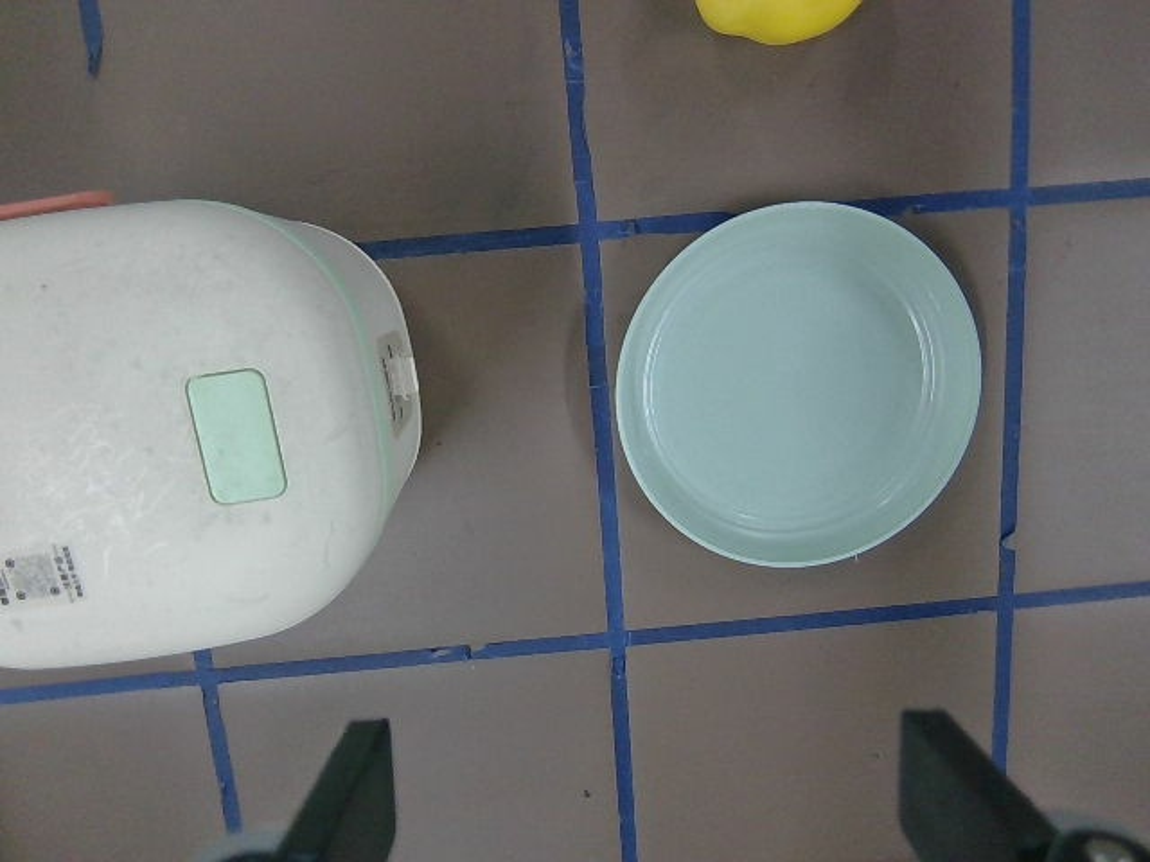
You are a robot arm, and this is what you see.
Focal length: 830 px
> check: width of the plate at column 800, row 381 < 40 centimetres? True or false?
true
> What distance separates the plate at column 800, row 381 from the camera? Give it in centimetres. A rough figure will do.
~46 centimetres
